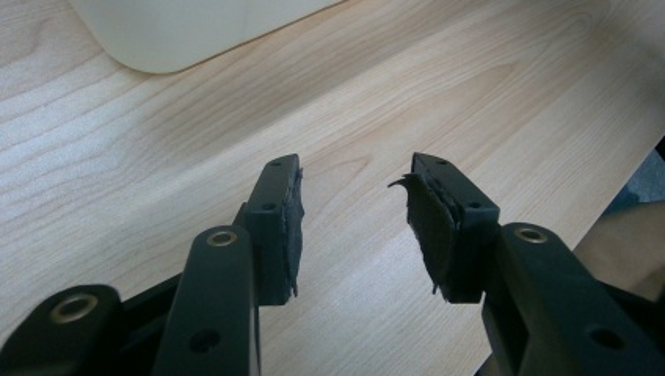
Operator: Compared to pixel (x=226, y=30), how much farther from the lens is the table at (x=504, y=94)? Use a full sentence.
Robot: How much farther the table at (x=504, y=94) is than pixel (x=226, y=30) from the camera: 8.0 cm.
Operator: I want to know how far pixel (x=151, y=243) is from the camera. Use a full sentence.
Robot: From the look of it, pixel (x=151, y=243) is 14.4 cm from the camera.
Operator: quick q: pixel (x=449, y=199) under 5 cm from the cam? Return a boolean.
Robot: False
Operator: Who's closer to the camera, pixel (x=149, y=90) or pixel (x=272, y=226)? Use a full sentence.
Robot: Pixel (x=149, y=90) and pixel (x=272, y=226) differ in depth, and the closer of them is pixel (x=272, y=226).
